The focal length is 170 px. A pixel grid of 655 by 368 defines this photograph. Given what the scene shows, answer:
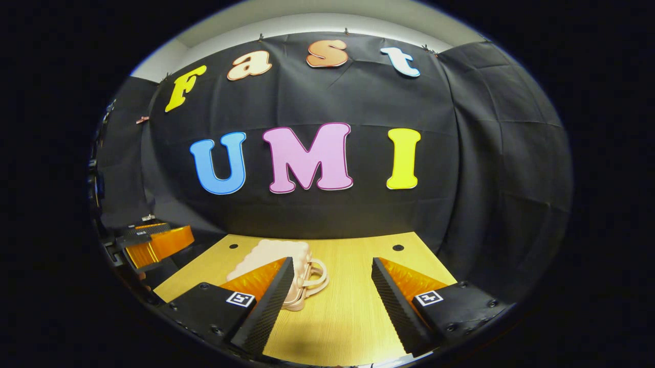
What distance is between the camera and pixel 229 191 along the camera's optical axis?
26.26 inches

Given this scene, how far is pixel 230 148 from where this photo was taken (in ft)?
1.980

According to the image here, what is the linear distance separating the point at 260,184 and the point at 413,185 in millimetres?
700

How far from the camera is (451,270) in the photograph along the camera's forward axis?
676mm

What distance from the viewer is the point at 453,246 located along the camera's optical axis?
0.709 metres

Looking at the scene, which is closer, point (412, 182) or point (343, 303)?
point (343, 303)

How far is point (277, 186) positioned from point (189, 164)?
501mm

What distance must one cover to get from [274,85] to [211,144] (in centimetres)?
41.2

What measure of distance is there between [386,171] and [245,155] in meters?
0.615

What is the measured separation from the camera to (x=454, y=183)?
28.17 inches

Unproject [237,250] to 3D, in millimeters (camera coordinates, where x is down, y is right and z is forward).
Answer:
(357, -462, 691)

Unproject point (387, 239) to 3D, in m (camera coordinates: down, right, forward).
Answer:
(0.301, 0.310, 0.787)

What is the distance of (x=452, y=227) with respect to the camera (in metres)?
0.740

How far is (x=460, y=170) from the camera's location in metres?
0.680

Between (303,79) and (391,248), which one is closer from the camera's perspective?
(303,79)

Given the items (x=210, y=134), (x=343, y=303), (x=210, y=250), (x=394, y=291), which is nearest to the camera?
(x=394, y=291)

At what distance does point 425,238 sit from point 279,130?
1002mm

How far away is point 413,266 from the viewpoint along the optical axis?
53.7cm

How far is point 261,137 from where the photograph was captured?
0.614 metres

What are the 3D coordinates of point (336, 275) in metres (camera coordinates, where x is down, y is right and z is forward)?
(0.379, 0.034, 0.557)

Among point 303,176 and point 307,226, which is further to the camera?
point 307,226

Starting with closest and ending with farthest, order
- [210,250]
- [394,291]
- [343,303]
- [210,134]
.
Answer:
[394,291], [343,303], [210,134], [210,250]

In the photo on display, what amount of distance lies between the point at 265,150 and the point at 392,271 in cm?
65.7
